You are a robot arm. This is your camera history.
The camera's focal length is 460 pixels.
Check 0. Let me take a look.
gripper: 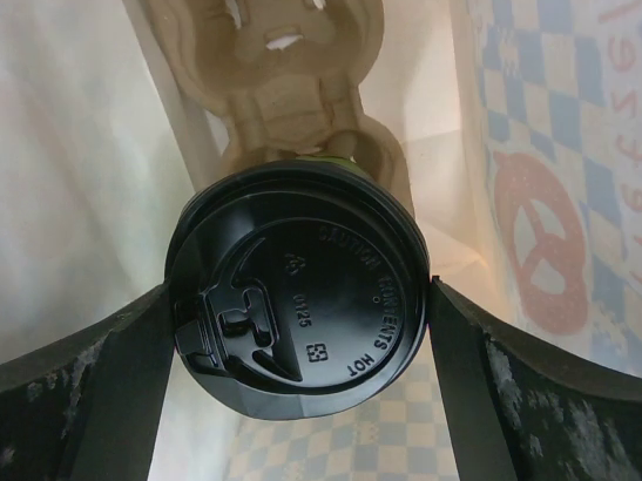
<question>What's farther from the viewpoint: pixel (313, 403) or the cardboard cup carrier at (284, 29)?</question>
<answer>The cardboard cup carrier at (284, 29)</answer>
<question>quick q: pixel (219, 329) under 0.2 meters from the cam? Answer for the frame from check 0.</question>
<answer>Yep</answer>
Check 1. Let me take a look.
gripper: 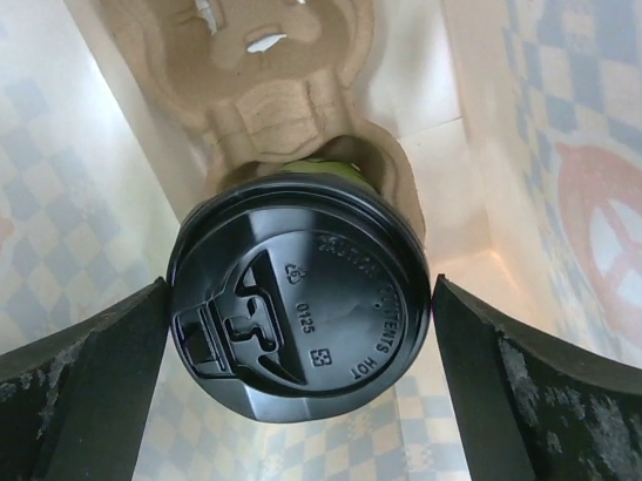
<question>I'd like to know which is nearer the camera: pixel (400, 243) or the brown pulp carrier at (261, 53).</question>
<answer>Pixel (400, 243)</answer>
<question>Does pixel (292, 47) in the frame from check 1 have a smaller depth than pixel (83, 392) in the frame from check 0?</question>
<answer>Nope</answer>
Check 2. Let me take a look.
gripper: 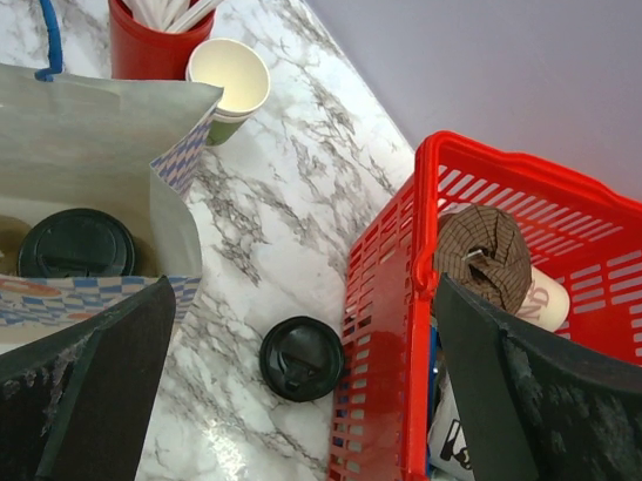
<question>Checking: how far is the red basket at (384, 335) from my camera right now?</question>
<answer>0.431 meters</answer>
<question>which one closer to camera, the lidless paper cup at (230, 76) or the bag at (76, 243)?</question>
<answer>The bag</answer>
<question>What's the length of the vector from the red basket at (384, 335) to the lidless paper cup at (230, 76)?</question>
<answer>0.313 meters</answer>
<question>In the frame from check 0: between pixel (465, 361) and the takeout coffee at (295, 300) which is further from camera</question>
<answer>The takeout coffee at (295, 300)</answer>
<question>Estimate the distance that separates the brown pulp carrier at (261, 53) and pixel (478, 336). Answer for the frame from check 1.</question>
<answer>0.160 meters</answer>
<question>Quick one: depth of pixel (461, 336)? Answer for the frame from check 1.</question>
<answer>0.120 meters</answer>
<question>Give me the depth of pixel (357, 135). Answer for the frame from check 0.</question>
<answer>0.248 meters</answer>
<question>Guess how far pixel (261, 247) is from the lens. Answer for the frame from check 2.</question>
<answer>0.576 meters</answer>
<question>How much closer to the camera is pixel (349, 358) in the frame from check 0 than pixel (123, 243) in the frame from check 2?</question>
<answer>0.240 meters</answer>
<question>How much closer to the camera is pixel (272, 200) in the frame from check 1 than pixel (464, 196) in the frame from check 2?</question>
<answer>0.355 meters</answer>
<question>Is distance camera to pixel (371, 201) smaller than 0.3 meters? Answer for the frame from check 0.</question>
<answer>Yep</answer>
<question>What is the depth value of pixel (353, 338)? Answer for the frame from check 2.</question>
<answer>0.518 meters</answer>
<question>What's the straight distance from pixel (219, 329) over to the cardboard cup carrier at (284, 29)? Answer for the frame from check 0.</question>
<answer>0.172 meters</answer>
